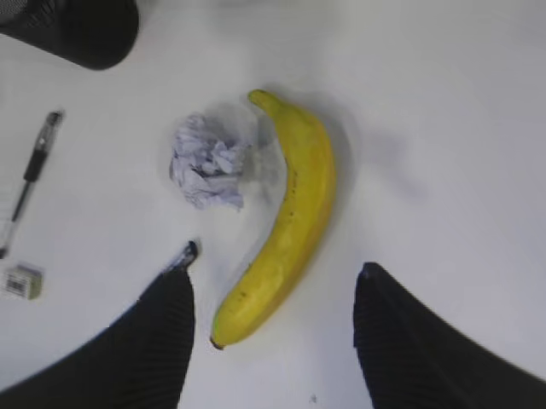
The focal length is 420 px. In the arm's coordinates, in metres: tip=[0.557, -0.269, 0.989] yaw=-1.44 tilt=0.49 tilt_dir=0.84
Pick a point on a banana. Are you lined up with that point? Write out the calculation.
Banana: pixel (270, 279)
Where the gripper would land: (354, 207)
Gap right in the picture ≈ -0.053 m
Gap up in the picture ≈ -0.048 m
Picture right, in the arm's axes = (cos(yaw), sin(yaw)) = (cos(-1.44), sin(-1.44)) = (0.130, -0.991)
Picture up, in the arm's axes = (-sin(yaw), cos(yaw)) = (0.991, 0.130)
Move = gap right × picture right + gap up × picture up = -0.053 × (0.130, -0.991) + (-0.048) × (0.991, 0.130) = (-0.054, 0.046) m
Target = tip + move = (0.557, -0.269) + (-0.054, 0.046) = (0.503, -0.223) m
Length of the move = √((-0.054)² + 0.046²) = 0.071 m
Lined up (within 0.02 m)? 0.071 ≥ 0.02, so no
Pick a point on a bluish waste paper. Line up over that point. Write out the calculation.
Bluish waste paper: pixel (209, 155)
Where the gripper would land: (354, 207)
Gap right in the picture ≈ -0.101 m
Gap up in the picture ≈ 0.038 m
Picture right, in the arm's axes = (cos(yaw), sin(yaw)) = (cos(-1.44), sin(-1.44)) = (0.130, -0.991)
Picture up, in the arm's axes = (-sin(yaw), cos(yaw)) = (0.991, 0.130)
Move = gap right × picture right + gap up × picture up = -0.101 × (0.130, -0.991) + 0.038 × (0.991, 0.130) = (0.025, 0.105) m
Target = tip + move = (0.557, -0.269) + (0.025, 0.105) = (0.582, -0.164) m
Length of the move = √(0.025² + 0.105²) = 0.108 m
Lined up to begin with (within 0.02 m)? 0.108 ≥ 0.02, so no
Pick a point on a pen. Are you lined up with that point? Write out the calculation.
Pen: pixel (46, 136)
Where the gripper would land: (354, 207)
Gap right in the picture ≈ -0.281 m
Gap up in the picture ≈ 0.058 m
Picture right, in the arm's axes = (cos(yaw), sin(yaw)) = (cos(-1.44), sin(-1.44)) = (0.130, -0.991)
Picture up, in the arm's axes = (-sin(yaw), cos(yaw)) = (0.991, 0.130)
Move = gap right × picture right + gap up × picture up = -0.281 × (0.130, -0.991) + 0.058 × (0.991, 0.130) = (0.021, 0.286) m
Target = tip + move = (0.557, -0.269) + (0.021, 0.286) = (0.578, 0.017) m
Length of the move = √(0.021² + 0.286²) = 0.287 m
Lined up (within 0.02 m)? 0.287 ≥ 0.02, so no
